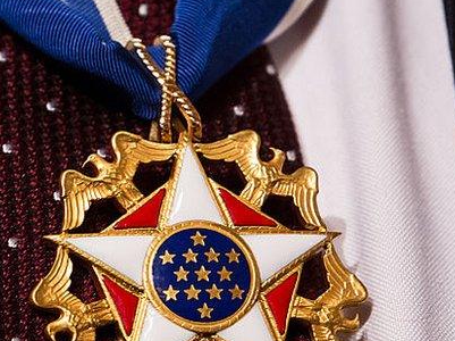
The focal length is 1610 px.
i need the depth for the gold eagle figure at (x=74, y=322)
11.3 inches
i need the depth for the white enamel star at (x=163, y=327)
11.3 inches
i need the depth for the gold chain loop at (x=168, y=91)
12.1 inches
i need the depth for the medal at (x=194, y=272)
11.4 inches
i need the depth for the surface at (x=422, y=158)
12.9 inches
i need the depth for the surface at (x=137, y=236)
11.5 inches
